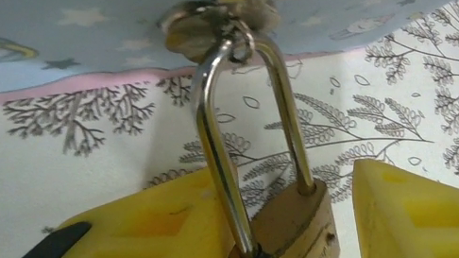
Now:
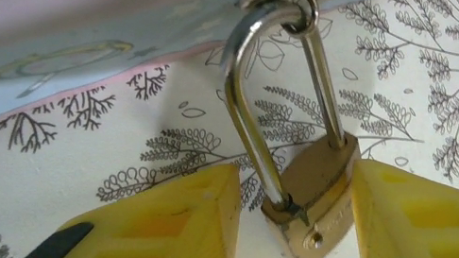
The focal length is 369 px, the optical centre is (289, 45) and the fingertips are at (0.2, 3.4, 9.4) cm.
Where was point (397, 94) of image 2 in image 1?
[406, 98]
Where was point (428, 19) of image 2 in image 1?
[428, 28]
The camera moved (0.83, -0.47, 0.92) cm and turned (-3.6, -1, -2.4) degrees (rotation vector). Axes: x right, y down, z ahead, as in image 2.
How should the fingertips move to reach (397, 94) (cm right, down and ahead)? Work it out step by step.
Match in image 1: (406, 98)
Lens distortion: small
With the camera's turn undone = (406, 98) rotated by (3.6, 1, 2.4) degrees = (410, 80)
Disparity in y = 80 − 94 = -14 px
Pixels from centre = 80 − 45 = 35 px
Depth = (focal length × move down − pixels from centre × move ahead) / disparity = (369 × (-0.47) − 35 × 0.92) / (-14) = (-173.43 − 32.2) / (-14) = -205.63 / (-14) = 14.7 cm
Right of the camera = (x − centre x) × depth / focal length = (397 − 289) × 14.7 / 369 = 4.3 cm
Down from the camera = (y − centre y) × depth / focal length = (94 − 45) × 14.7 / 369 = 2.0 cm
From the fingertips = (right, down, depth) − fingertips = (4.3, 2.0, 14.7) − (0.2, 3.4, 9.4) = (4.1, -1.4, 5.3) cm
Is that point where the fingertips would close? no
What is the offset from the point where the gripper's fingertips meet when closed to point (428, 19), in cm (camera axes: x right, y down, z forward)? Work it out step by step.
Match in image 1: (428, 28)
Lens distortion: small
With the camera's turn undone = (428, 28) rotated by (3.6, 1, 2.4) degrees = (437, 11)
Disparity in x = 437 − 428 = 9 px, too small to triangulate
Depth by eye ≈ 16.4 cm
Right of the camera = (x − centre x) × depth / focal length = (428 − 289) × 16.4 / 369 = 6.2 cm
Down from the camera = (y − centre y) × depth / focal length = (19 − 45) × 16.4 / 369 = -1.2 cm
From the fingertips = (right, down, depth) − fingertips = (6.2, -1.2, 16.4) − (0.2, 3.4, 9.4) = (6.0, -4.6, 7.0) cm
Is that point where the fingertips would close? no
